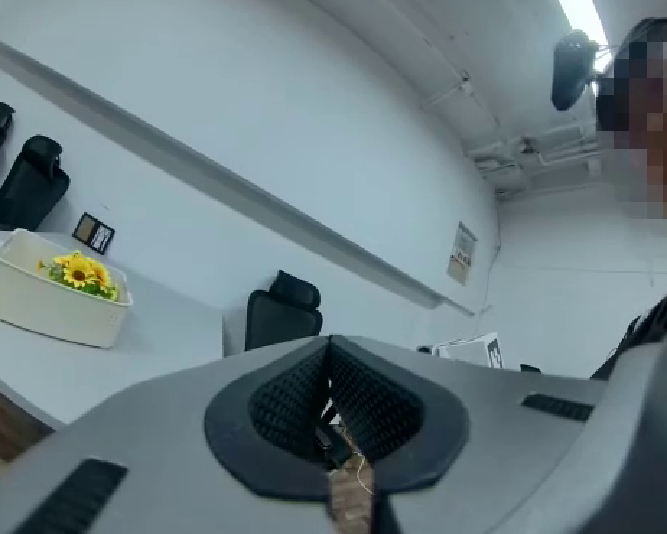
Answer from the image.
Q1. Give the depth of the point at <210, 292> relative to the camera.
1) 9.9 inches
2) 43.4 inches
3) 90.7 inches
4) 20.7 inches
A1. 2) 43.4 inches

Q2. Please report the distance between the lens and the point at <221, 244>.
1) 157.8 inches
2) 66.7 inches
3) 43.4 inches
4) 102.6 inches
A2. 3) 43.4 inches

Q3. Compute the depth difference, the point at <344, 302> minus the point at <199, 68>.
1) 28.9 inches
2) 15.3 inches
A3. 1) 28.9 inches

